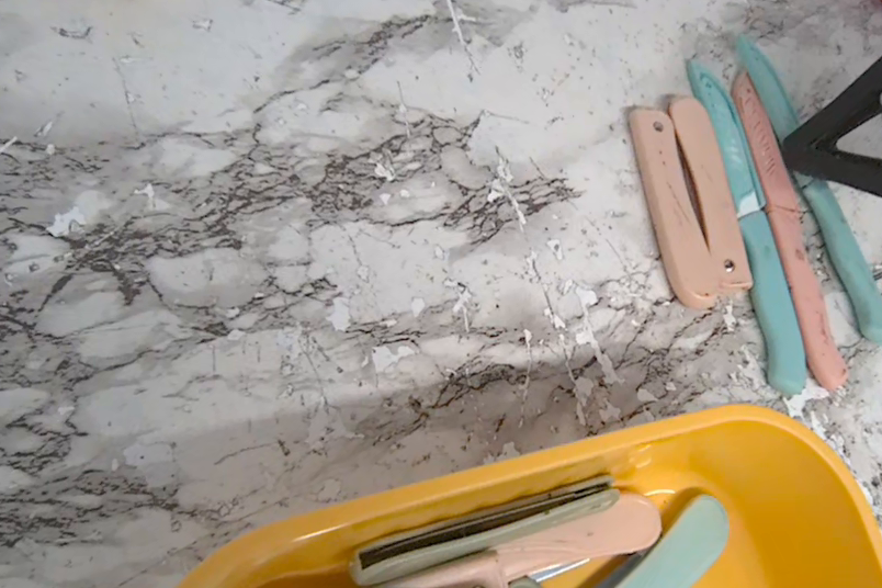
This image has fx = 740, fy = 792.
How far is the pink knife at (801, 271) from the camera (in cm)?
37.6
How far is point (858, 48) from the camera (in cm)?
45.8
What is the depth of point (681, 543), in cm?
28.7
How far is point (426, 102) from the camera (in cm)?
33.7
